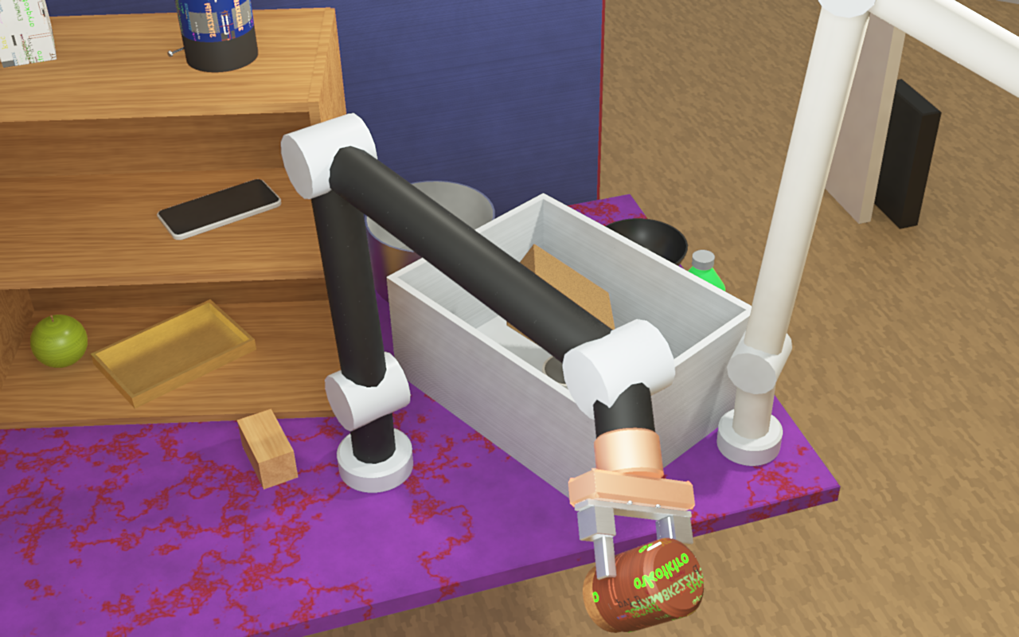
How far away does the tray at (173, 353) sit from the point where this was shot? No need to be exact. About 1.9 meters
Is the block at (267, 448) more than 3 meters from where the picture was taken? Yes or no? No
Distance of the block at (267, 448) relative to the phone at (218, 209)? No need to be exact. About 0.3 meters
